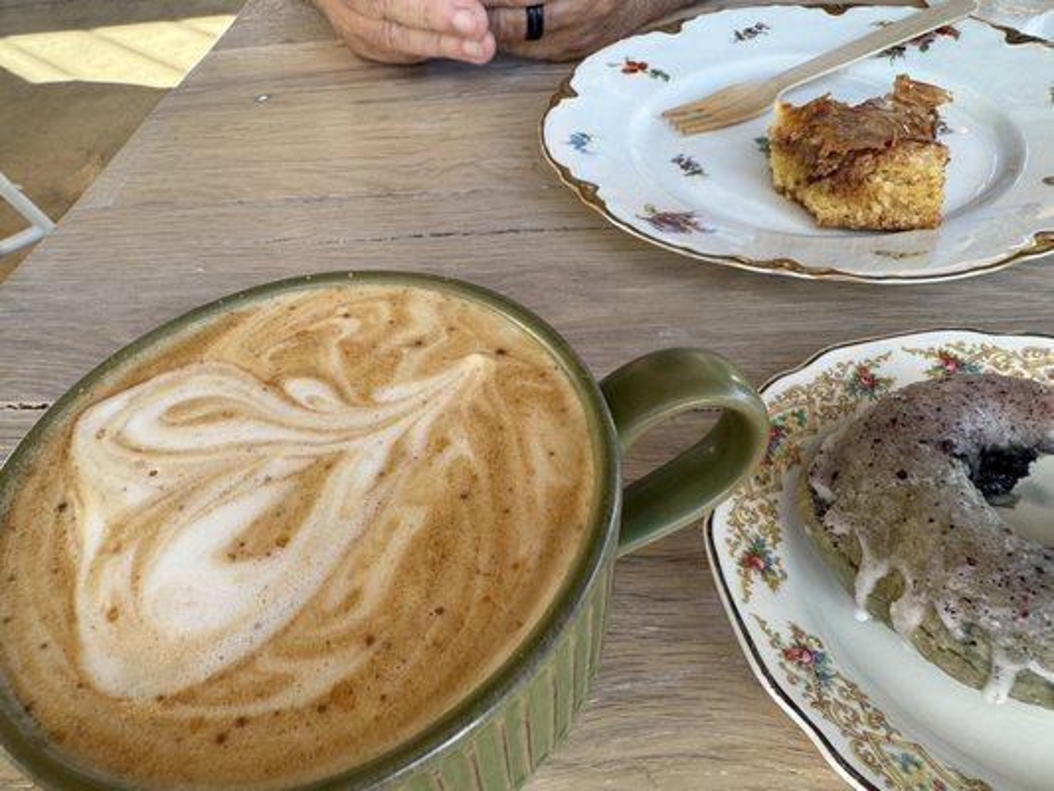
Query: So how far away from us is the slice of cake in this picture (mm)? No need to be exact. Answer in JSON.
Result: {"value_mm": 481}
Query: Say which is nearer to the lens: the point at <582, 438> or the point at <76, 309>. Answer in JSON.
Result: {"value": "point at <582, 438>"}
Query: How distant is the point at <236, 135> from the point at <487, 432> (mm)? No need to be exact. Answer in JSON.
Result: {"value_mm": 288}
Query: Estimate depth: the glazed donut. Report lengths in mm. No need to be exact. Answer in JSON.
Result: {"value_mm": 315}
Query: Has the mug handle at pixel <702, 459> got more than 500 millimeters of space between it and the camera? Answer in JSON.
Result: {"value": false}
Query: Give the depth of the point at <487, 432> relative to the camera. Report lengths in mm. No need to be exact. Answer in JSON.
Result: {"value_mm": 313}
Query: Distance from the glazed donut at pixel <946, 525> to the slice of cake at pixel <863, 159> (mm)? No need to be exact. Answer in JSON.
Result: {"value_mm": 201}
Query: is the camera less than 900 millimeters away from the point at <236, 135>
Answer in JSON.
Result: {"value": true}
